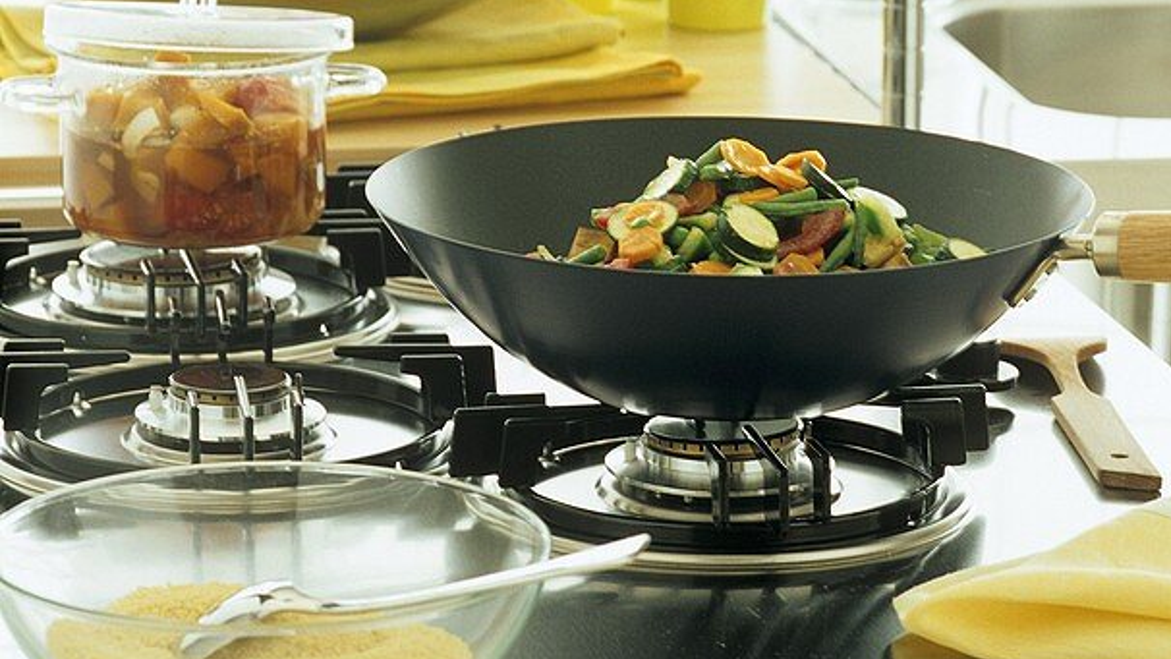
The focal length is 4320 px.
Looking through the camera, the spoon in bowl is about 1.5 m away.
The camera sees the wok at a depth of 1.8 m.
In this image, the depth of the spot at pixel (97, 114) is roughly 2.1 m.
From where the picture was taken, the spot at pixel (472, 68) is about 3.0 m away.
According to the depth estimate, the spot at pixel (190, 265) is 2.2 m from the camera.
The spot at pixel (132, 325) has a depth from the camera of 2.2 m.
